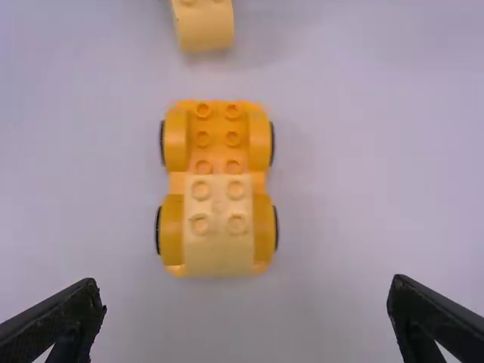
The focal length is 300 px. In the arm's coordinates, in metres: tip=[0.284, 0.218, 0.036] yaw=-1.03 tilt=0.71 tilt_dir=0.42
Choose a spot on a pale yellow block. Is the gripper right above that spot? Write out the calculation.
Pale yellow block: pixel (218, 227)
Where the gripper would land: (232, 279)
Gap right in the picture ≈ -0.008 m
Gap up in the picture ≈ 0.025 m
Picture right, in the arm's axes = (cos(yaw), sin(yaw)) = (cos(-1.03), sin(-1.03)) = (0.515, -0.857)
Picture up, in the arm's axes = (-sin(yaw), cos(yaw)) = (0.857, 0.515)
Move = gap right · picture right + gap up · picture up = -0.008 · (0.515, -0.857) + 0.025 · (0.857, 0.515) = (0.017, 0.020) m
New position = tip + move = (0.284, 0.218) + (0.017, 0.020) = (0.301, 0.238) m
Distance to move = √(0.017² + 0.020²) = 0.026 m
Lined up (within 0.02 m)? 0.026 ≥ 0.02, so no
